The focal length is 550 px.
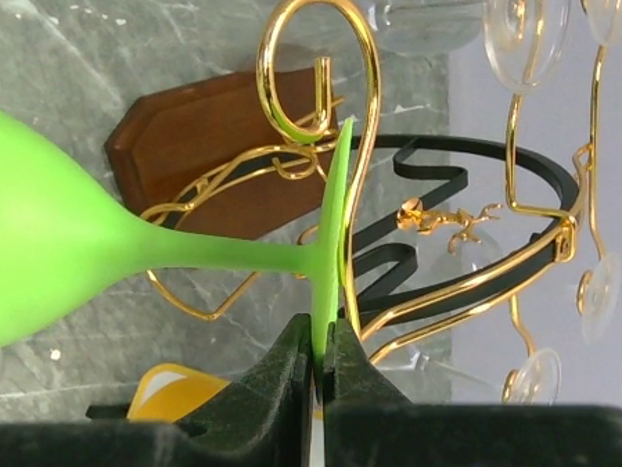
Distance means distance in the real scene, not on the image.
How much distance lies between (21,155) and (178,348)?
34.5 cm

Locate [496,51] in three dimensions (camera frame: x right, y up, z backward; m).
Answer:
(0.073, 0.071, -0.212)

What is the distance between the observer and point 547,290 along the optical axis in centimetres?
61.4

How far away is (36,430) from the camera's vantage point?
34 millimetres

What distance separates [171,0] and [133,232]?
314 mm

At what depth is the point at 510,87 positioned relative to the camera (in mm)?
220

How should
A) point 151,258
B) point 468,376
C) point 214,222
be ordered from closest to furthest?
point 151,258
point 214,222
point 468,376

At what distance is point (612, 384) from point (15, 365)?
580mm

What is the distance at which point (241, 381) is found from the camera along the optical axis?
0.094m

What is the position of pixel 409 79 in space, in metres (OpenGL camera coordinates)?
(0.108, 0.167, -0.595)

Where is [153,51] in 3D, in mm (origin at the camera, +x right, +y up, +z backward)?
(-113, 131, -406)

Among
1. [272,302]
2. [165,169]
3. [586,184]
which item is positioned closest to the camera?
[586,184]

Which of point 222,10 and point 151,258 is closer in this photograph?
point 151,258

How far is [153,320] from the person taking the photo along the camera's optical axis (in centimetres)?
44.4

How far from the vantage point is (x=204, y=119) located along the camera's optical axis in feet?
1.395

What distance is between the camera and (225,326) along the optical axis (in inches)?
19.35

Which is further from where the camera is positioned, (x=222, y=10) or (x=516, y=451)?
(x=222, y=10)

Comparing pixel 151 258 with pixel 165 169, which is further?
pixel 165 169

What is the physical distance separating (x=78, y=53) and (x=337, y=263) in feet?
1.014

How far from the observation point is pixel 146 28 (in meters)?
0.400

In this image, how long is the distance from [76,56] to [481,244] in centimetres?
28.8

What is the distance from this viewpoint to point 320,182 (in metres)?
0.516

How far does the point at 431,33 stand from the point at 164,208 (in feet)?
0.766
